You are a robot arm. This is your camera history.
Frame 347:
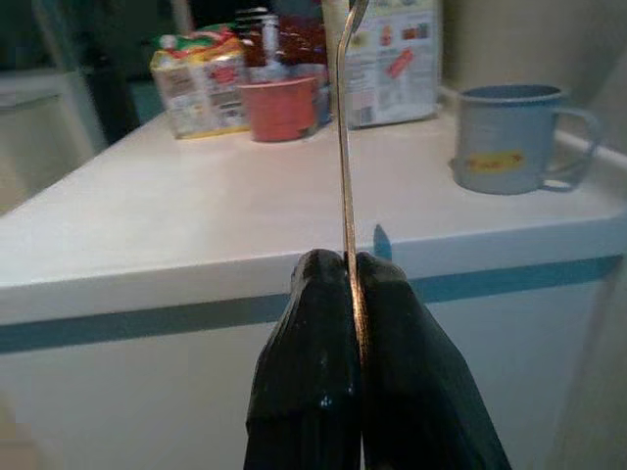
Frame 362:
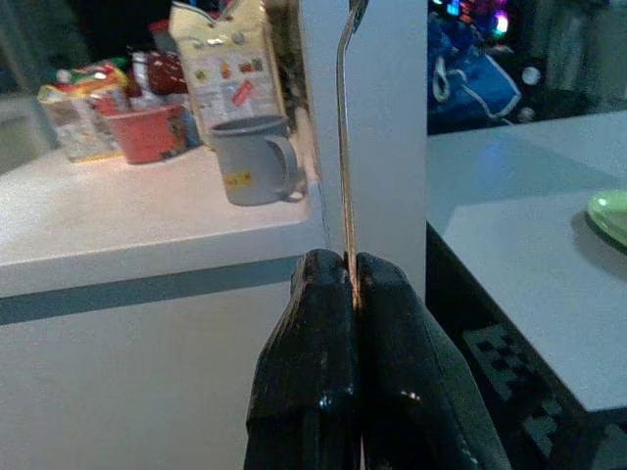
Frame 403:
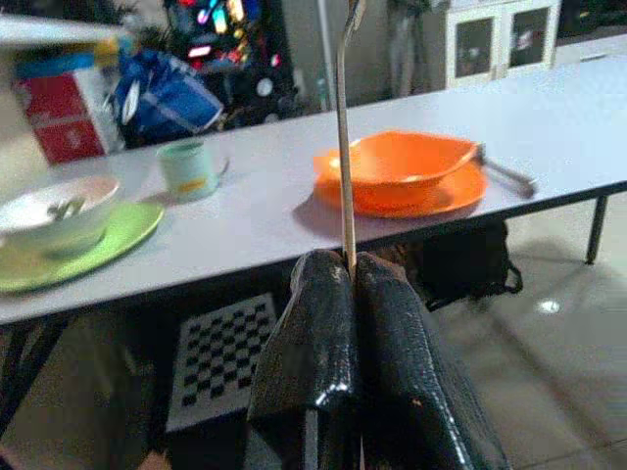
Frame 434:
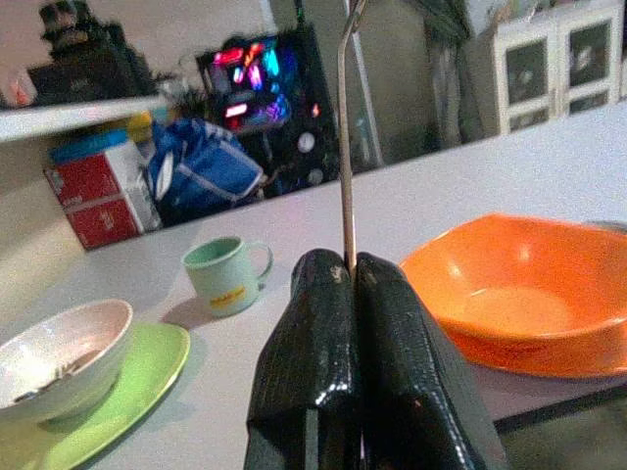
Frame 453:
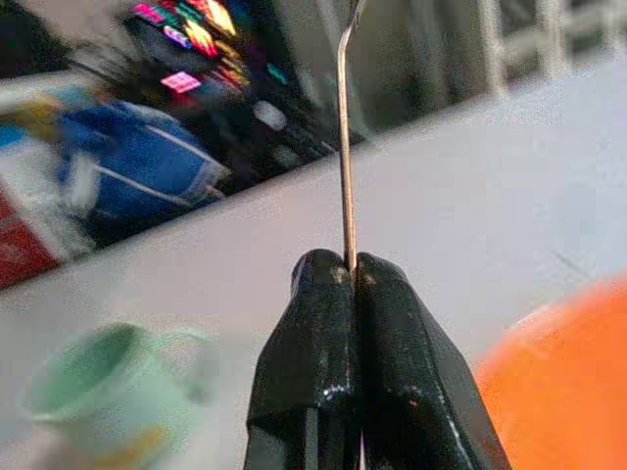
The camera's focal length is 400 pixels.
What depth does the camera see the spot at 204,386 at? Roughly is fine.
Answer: 294 mm
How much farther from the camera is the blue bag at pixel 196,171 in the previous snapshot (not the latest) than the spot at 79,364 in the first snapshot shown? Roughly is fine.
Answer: 595 mm
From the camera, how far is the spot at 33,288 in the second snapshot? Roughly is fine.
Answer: 367 mm
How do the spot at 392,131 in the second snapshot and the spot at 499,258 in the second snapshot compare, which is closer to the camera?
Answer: The spot at 392,131 in the second snapshot
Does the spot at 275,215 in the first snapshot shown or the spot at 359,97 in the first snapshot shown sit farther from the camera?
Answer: The spot at 359,97 in the first snapshot shown
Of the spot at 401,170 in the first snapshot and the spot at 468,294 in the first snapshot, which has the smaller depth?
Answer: The spot at 468,294 in the first snapshot
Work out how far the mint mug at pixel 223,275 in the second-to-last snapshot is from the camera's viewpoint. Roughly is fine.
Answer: 449 mm
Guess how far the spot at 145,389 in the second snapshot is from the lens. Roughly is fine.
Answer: 451 mm
